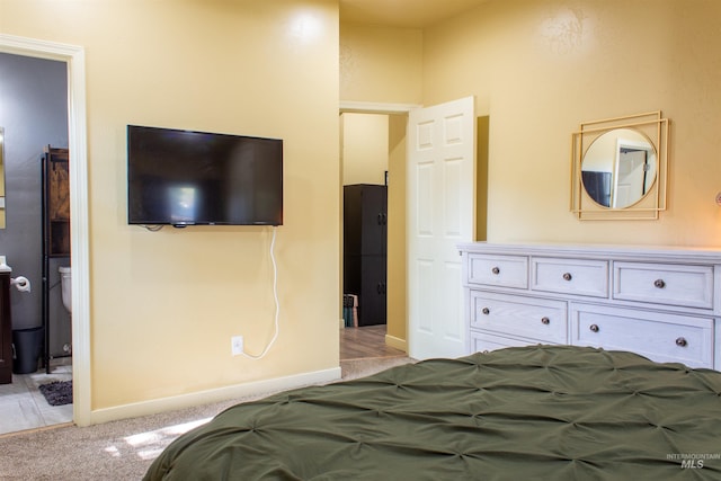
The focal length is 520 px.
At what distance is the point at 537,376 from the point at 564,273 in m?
1.56

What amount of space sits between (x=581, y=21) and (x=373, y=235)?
3414 mm

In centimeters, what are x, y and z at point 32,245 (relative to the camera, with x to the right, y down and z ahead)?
(-269, 4, 428)

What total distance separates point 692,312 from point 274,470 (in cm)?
222

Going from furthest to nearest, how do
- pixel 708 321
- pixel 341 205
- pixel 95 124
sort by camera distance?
pixel 341 205 → pixel 95 124 → pixel 708 321

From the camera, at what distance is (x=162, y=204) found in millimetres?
3006

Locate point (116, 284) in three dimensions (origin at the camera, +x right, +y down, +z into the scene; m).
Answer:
(-1.41, 0.25, 3.01)

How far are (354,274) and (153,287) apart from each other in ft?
11.0

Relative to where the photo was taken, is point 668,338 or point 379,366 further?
point 379,366

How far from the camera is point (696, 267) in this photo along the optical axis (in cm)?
238

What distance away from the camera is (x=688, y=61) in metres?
2.89

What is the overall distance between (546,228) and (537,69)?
3.68 ft

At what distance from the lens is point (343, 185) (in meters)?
6.44

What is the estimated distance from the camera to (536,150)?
3.68m

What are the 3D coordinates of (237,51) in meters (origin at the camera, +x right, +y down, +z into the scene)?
(-0.80, -1.23, 3.40)

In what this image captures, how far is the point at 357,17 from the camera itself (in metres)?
4.29

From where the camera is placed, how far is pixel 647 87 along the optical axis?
3062 mm

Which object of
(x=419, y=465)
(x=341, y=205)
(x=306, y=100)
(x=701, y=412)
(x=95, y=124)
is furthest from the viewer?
(x=341, y=205)

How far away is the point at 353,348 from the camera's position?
5016 mm

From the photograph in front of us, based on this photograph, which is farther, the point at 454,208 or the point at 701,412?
the point at 454,208

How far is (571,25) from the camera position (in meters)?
3.45

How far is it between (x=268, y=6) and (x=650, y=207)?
8.98 feet

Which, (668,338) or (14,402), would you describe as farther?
(14,402)
